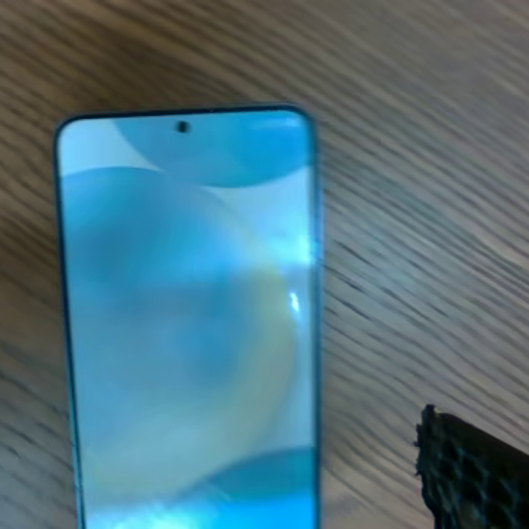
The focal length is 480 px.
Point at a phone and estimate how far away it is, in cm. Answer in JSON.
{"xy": [190, 252], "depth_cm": 13.5}
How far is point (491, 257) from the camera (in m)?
0.148
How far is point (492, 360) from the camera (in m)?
0.151
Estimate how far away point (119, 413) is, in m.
0.142
